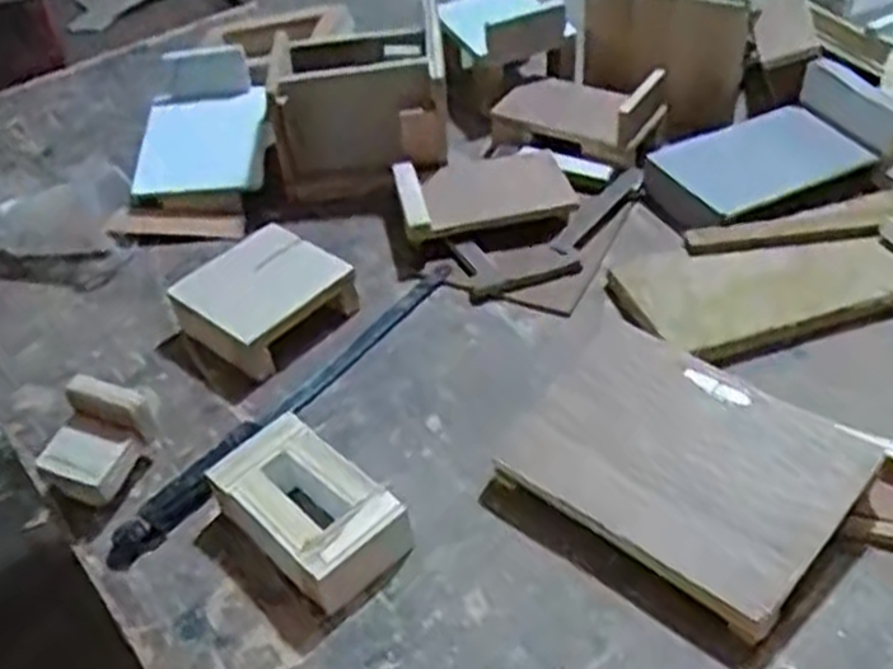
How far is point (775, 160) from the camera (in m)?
0.73
